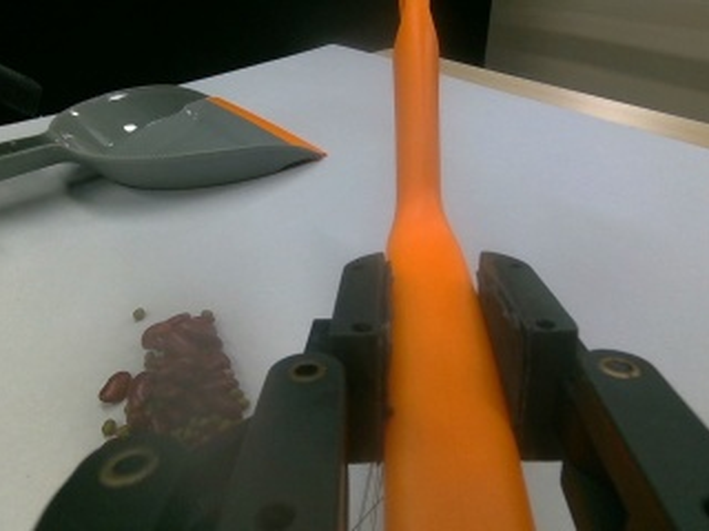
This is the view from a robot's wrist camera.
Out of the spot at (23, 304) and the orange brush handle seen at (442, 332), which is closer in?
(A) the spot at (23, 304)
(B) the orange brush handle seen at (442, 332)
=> (B) the orange brush handle seen at (442, 332)
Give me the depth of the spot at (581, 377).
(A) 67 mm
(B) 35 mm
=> (A) 67 mm
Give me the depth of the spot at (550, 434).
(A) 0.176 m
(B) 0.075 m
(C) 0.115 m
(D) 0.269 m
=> (B) 0.075 m
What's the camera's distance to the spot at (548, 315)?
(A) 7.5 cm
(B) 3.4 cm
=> (A) 7.5 cm
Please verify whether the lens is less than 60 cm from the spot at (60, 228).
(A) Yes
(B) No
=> (A) Yes
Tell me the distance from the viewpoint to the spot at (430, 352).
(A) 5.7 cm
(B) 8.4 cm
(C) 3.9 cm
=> (B) 8.4 cm
